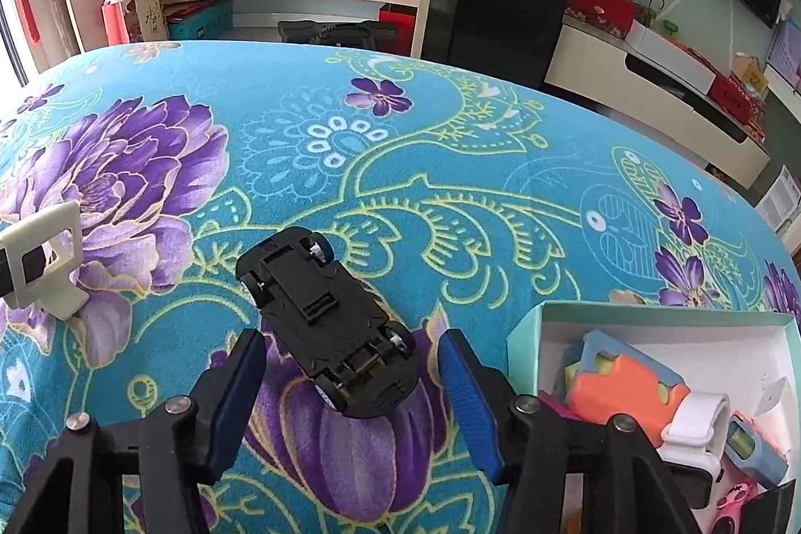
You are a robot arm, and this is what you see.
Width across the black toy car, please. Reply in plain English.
A grasp on the black toy car requires a jaw opening of about 4 cm.
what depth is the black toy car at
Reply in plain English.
Seen from the camera, the black toy car lies at a depth of 12 cm.
